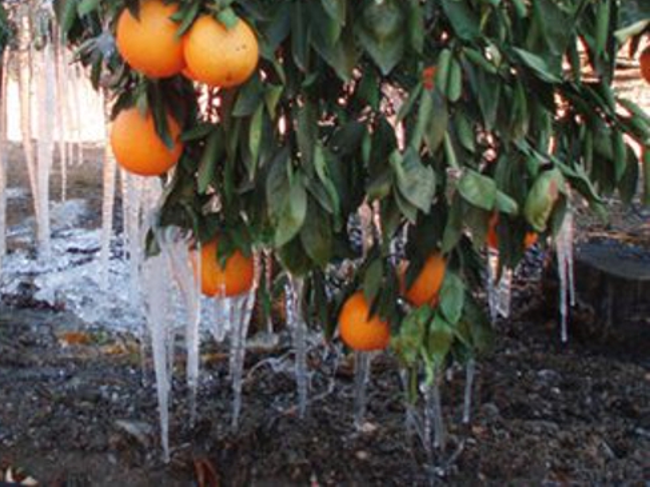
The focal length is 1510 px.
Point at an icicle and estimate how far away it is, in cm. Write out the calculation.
Location: (46, 150)
Endpoints: (43, 256), (48, 46)
Apparent size = √((48 − 43)² + (256 − 46)²) = 210 px
True size ≈ 28.9 cm
Distance = focal length × true size / apparent size = 1510 × 28.9 / 210 = 207.8 cm
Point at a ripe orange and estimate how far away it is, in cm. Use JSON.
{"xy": [151, 39], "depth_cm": 131.2}
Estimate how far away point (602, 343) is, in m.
2.348
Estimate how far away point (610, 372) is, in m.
2.253
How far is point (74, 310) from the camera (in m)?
2.596
